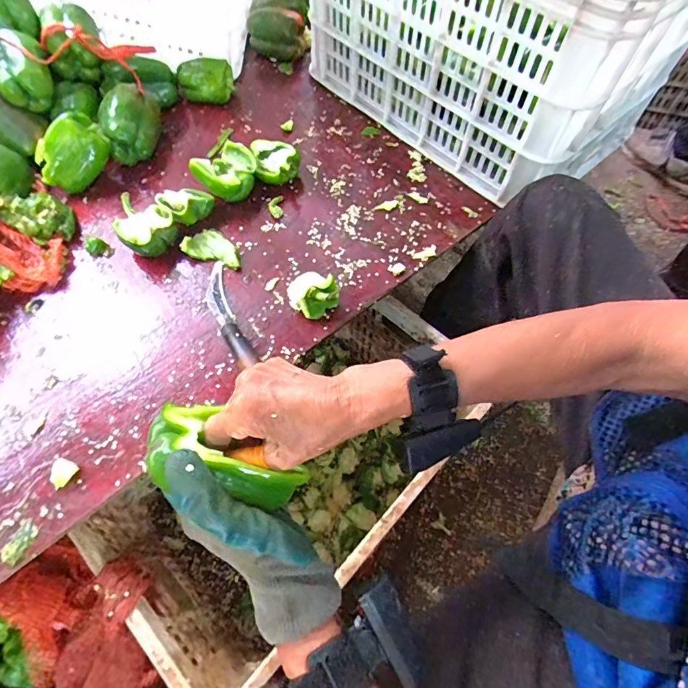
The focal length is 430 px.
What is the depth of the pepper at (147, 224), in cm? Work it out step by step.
Edges: (113, 221), (175, 242)
Physical size ≈ 9.4 cm
Size in the image = √((175 - 113)² + (242 - 221)²) = 65 px
Distance = focal length · physical size / size in the image = 430 · 9.4 / 65 = 62.2 cm
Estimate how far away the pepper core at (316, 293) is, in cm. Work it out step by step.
Edges: (287, 295), (339, 295)
Physical size ≈ 6.9 cm
Size in the image = 339 - 287 = 52 px
Distance = focal length · physical size / size in the image = 430 · 6.9 / 52 = 57.1 cm
